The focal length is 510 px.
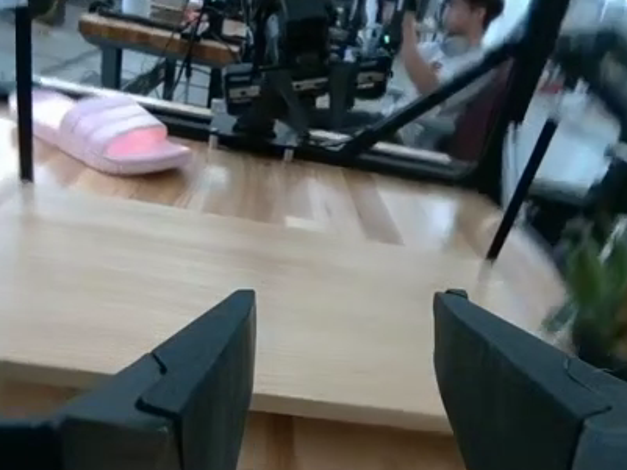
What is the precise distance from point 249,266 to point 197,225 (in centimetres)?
6.8

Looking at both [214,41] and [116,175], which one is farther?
[214,41]

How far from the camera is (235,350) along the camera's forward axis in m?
0.085

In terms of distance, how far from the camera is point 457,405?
0.090 metres

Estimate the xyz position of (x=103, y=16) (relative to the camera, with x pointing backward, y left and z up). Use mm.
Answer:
(-1696, 714, 746)

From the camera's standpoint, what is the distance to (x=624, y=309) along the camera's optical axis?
33.9cm

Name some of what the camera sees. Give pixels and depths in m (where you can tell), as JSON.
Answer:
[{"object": "plank", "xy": [194, 289], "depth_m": 0.320}, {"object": "person", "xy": [476, 14]}, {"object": "pink slide", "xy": [108, 133], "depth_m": 0.554}]

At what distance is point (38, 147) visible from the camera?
57.9 cm

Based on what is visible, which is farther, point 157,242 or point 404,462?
point 157,242

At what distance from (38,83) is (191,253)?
55.4 cm

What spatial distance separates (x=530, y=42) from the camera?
0.696m

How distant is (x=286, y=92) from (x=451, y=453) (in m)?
0.408

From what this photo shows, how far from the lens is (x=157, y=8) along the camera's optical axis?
6.424 feet

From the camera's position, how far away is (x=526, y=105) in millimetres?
734

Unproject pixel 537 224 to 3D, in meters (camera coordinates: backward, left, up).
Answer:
(-0.813, -0.357, 0.018)

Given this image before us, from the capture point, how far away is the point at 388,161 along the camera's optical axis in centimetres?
77.0

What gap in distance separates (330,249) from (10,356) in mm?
239

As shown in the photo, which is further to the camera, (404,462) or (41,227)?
(41,227)
